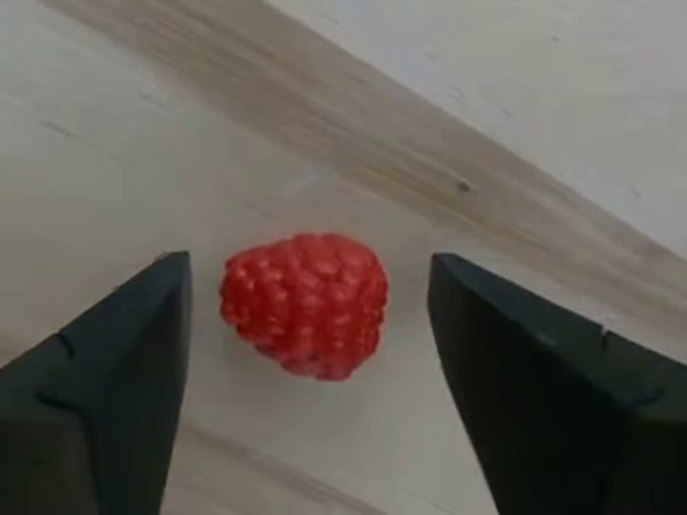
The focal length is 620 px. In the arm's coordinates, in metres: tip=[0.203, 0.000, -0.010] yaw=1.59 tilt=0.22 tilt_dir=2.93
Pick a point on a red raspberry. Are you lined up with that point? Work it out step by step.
Red raspberry: pixel (308, 302)
Going straight down, the gripper lands at: (329, 283)
Gap right in the image ≈ -0.005 m
Gap up in the image ≈ 0.000 m
Image right, in the arm's axes = (cos(yaw), sin(yaw)) = (cos(1.59), sin(1.59)) = (-0.019, 1.000)
Image up, in the arm's axes = (-sin(yaw), cos(yaw)) = (-1.000, -0.019)
Move = gap right × image right + gap up × image up = -0.005 × (-0.019, 1.000) + 0.000 × (-1.000, -0.019) = (0.000, -0.005) m
Goal = tip + move = (0.203, 0.000) + (0.000, -0.005) = (0.203, -0.005) m
Length of the move = √(0.000² + (-0.005)²) = 0.005 m
Lined up (within 0.02 m)? 0.005 < 0.02, so yes
